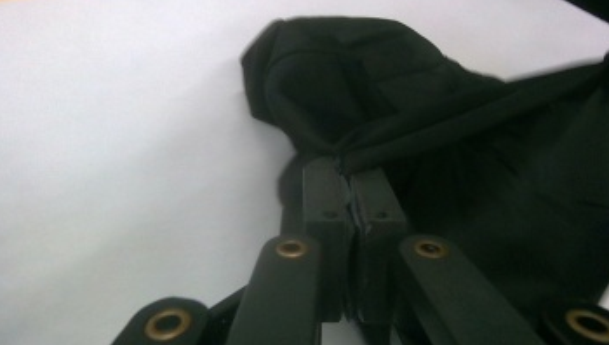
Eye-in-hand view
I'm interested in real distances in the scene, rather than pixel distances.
The spot at pixel column 30, row 169 and the spot at pixel column 148, row 246: distance? Somewhere around 7.9 cm.
Is the spot at pixel column 272, row 155 in excess of 10 cm from the lens? (yes/no) Yes.
depth of the spot at pixel column 148, row 246 That's 18.3 cm.
how far the spot at pixel column 188, row 251 from the spot at pixel column 103, row 258 Approximately 3.8 cm.
Can you tell me which is farther away, the spot at pixel column 155, row 201 or the spot at pixel column 378, row 241? I'd go with the spot at pixel column 155, row 201.
The spot at pixel column 378, row 241 is how far from the spot at pixel column 272, row 155? It comes to 15.7 cm.
Find the depth of the spot at pixel column 103, row 258. 17.6 cm.
